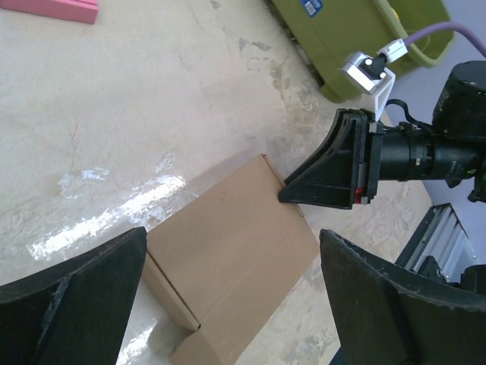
- whats the distance to the pink block from the gripper fingers
(in cm) A rough figure will do.
- 31 cm
- Where is the green bin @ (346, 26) left-right relative to the gripper fingers, and how far, in cm? A rough figure will do.
- right by 16 cm
- aligned with the box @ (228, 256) within 5 cm?
- no
